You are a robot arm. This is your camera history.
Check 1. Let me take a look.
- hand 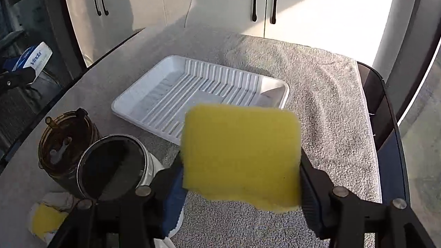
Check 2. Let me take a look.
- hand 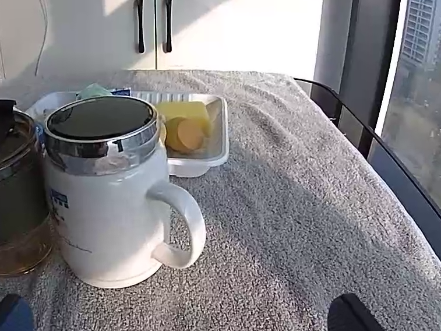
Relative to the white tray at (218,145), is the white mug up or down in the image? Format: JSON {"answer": "down"}
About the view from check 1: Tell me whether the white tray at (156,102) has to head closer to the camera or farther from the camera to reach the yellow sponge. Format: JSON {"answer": "closer"}
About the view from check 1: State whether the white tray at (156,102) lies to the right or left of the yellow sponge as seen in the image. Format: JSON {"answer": "left"}
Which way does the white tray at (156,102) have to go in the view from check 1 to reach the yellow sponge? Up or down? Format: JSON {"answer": "down"}
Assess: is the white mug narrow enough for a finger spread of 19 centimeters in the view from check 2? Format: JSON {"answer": true}
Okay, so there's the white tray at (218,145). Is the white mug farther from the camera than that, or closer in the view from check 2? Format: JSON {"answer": "closer"}
